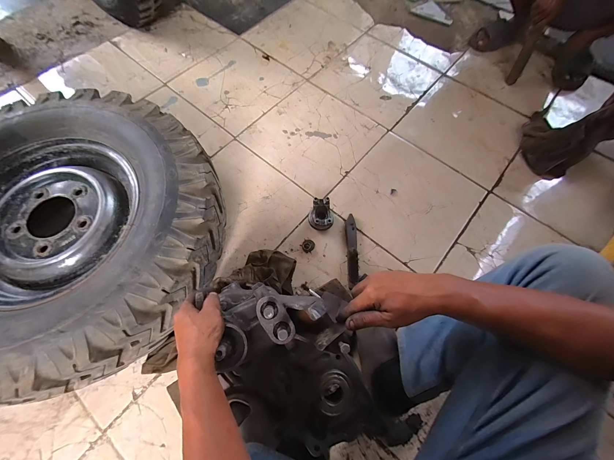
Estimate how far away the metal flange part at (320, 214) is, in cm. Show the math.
Opposite edges: (320, 198), (320, 231)
Actual size ≈ 9.8 cm
Size in the image = 231 - 198 = 33 px
Focal length ≈ 260 px
Depth = focal length * actual size / size in the image = 260 * 9.8 / 33 = 77.2 cm
